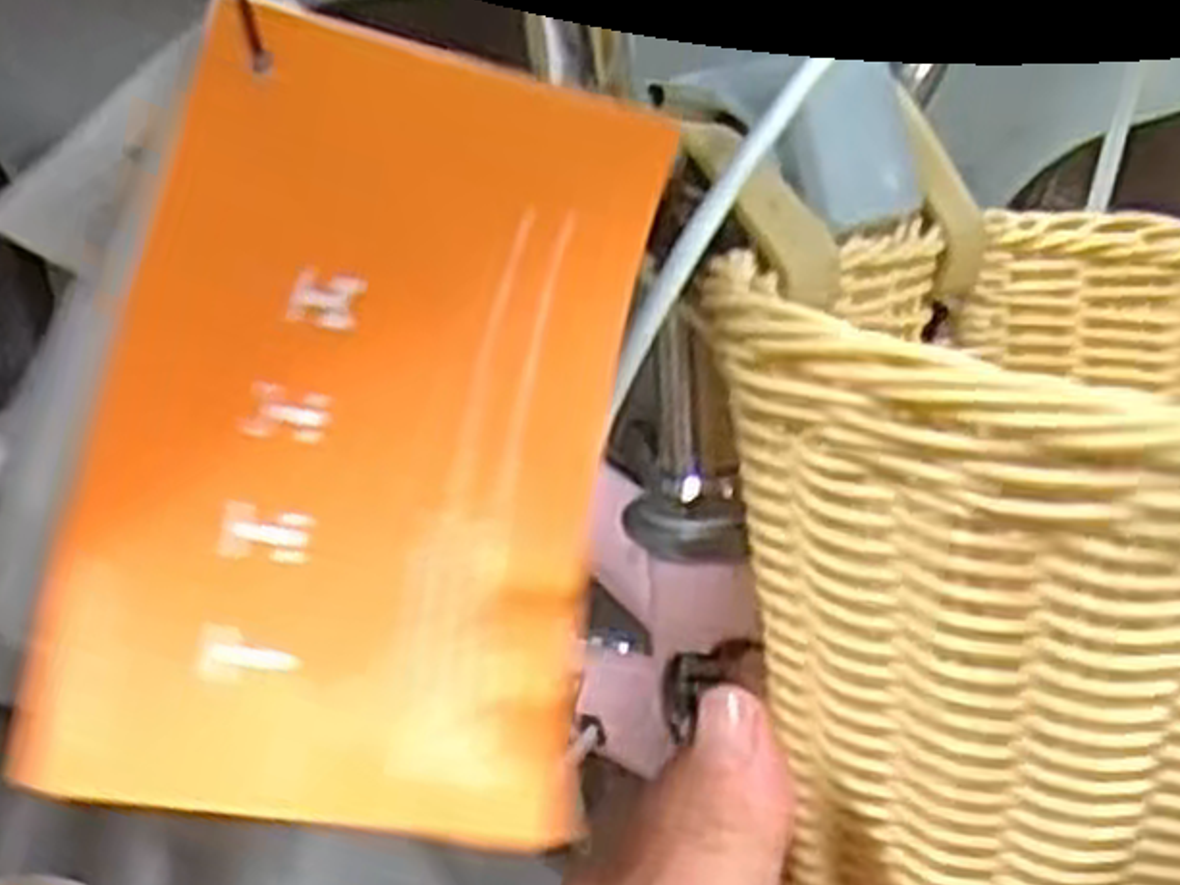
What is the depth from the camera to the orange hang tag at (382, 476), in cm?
25.2
